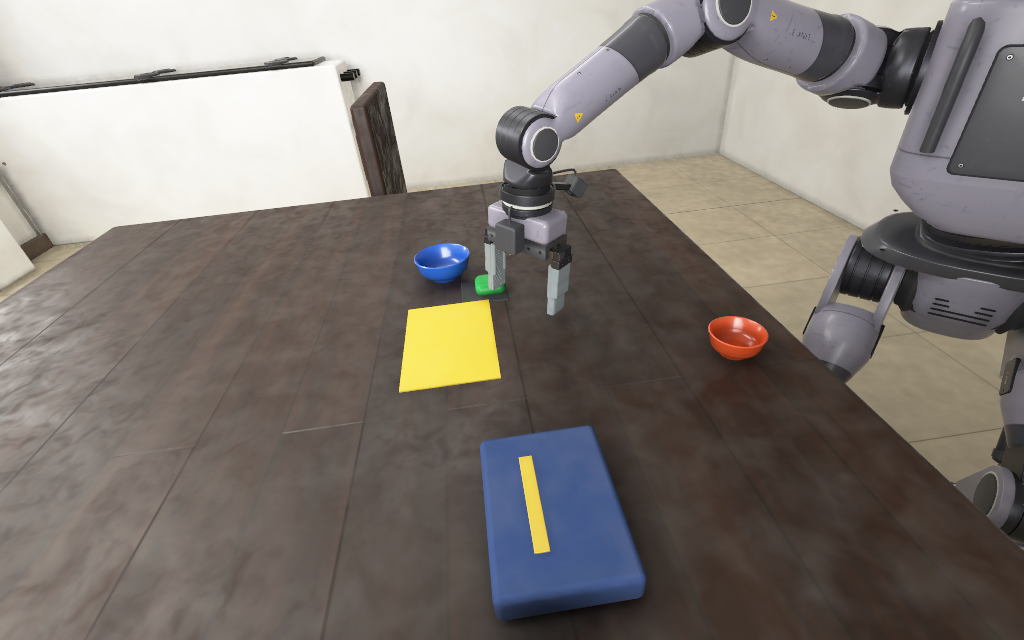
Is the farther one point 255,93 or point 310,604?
point 255,93

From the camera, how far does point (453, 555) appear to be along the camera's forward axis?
1.258 feet

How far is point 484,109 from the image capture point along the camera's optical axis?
3.37 m

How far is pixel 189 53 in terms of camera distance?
2.98 meters

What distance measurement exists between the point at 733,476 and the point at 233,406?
1.786ft

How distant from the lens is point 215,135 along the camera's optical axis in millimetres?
2941

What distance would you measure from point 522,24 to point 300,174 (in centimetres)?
177.0

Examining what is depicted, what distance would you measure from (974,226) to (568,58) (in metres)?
3.11

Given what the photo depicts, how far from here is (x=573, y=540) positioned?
355 millimetres

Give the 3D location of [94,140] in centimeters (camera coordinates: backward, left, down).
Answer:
(-287.7, 254.4, -109.4)

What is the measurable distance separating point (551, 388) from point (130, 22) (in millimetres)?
3810

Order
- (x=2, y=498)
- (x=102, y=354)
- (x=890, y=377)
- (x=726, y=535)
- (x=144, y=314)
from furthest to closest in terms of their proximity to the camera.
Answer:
(x=890, y=377)
(x=144, y=314)
(x=102, y=354)
(x=2, y=498)
(x=726, y=535)

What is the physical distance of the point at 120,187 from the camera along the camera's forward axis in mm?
3040

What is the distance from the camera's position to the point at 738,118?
3431mm

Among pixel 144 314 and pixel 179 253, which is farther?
pixel 179 253

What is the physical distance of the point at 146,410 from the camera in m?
0.56

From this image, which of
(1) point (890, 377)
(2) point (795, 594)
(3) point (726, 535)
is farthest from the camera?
(1) point (890, 377)

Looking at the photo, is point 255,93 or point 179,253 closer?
point 179,253

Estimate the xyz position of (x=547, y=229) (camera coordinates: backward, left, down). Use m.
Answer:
(-0.565, -0.042, -0.108)

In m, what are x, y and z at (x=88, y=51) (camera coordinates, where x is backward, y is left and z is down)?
(-2.916, 2.616, -1.658)

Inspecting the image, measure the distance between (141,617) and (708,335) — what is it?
61.8 cm

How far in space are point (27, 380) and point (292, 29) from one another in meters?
3.12

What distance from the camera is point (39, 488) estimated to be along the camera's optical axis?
0.48m
